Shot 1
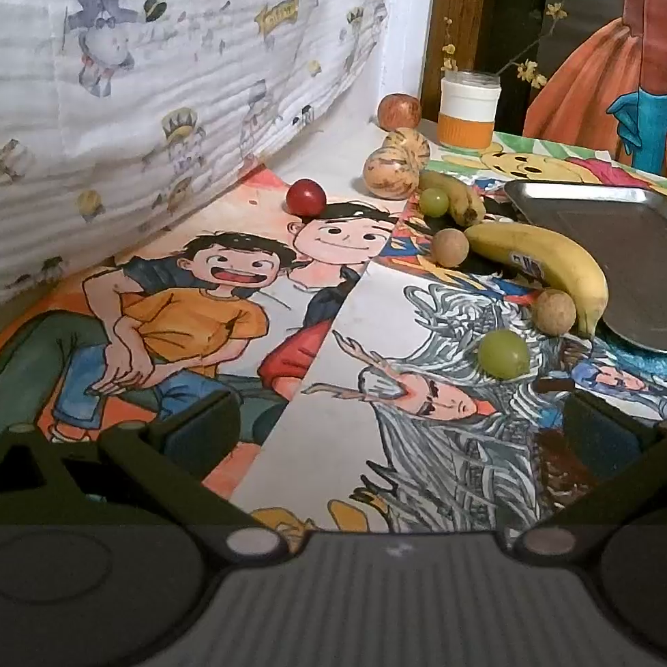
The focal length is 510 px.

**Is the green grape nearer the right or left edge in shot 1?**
right

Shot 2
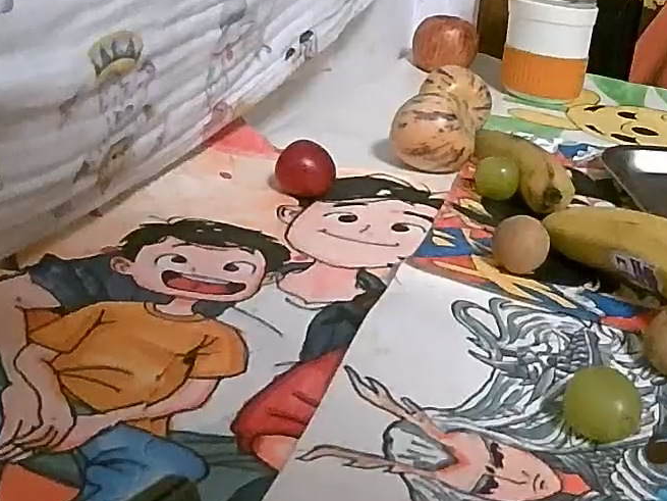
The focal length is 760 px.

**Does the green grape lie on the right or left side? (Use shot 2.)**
right

